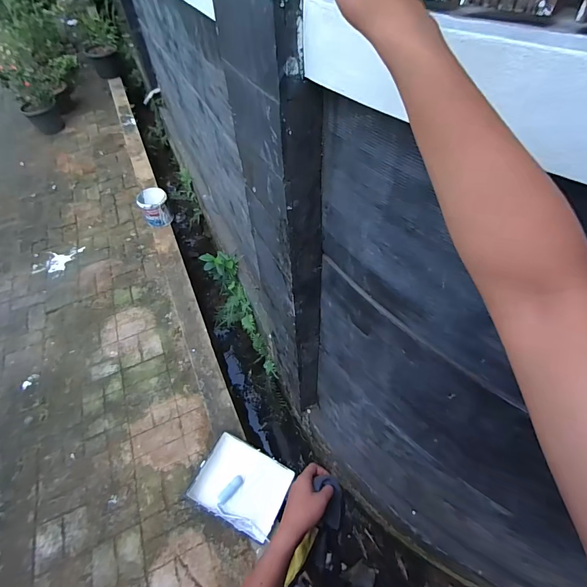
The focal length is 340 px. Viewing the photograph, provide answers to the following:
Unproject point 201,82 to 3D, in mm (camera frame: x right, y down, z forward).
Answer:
(-389, -893, 1429)

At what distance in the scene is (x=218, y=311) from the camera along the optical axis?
219.2 centimetres

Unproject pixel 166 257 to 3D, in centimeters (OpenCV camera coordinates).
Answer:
(-82.4, -23.6, 218.9)

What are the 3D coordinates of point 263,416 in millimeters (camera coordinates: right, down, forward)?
(-181, 736, 2016)

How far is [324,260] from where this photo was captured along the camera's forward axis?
2.937 ft

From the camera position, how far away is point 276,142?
25.43 inches

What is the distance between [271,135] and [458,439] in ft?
2.635

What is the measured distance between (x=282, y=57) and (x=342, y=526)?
189.7 cm

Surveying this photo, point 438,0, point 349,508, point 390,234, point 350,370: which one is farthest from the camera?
point 349,508

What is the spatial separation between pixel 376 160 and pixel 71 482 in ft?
6.318

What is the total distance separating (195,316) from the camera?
1.882 meters

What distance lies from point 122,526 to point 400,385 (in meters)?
1.421

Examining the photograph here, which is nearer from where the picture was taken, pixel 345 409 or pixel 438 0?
pixel 438 0

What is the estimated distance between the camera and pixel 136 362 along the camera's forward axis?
1.916 metres

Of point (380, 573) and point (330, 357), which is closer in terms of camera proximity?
point (330, 357)

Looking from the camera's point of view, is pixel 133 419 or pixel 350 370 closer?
pixel 350 370

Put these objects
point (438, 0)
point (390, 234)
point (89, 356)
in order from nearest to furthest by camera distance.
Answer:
point (438, 0), point (390, 234), point (89, 356)

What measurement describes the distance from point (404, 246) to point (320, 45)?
34.0cm

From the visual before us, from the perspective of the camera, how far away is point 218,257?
82.38 inches

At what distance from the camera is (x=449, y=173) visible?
0.275 meters

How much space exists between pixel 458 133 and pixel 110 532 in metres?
1.911

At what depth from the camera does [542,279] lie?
9.92 inches

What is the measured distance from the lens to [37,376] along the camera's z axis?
192.0 cm
